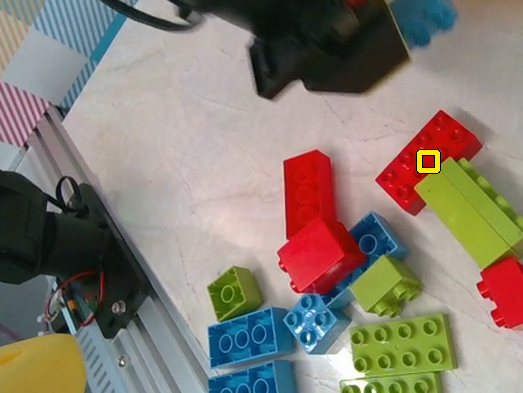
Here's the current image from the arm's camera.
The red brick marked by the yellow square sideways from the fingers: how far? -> 3.1 in right
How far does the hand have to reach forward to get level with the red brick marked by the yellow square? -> about 8.0 in
